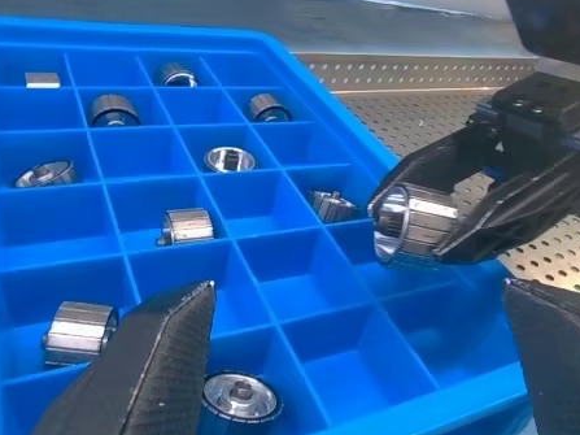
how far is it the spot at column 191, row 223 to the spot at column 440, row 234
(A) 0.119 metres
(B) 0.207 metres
A

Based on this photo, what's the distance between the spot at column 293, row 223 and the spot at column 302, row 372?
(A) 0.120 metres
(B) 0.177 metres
A

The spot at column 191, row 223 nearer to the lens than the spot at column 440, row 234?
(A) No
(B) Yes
A

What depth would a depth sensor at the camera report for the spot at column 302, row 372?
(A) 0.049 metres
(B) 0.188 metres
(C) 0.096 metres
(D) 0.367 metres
B

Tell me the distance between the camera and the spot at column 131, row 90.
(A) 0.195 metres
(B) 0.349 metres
B

